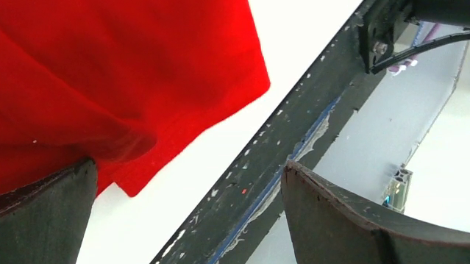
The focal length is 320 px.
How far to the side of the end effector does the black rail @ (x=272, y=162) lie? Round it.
right: 7 cm
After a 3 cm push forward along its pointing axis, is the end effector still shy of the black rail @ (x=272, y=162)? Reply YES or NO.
YES
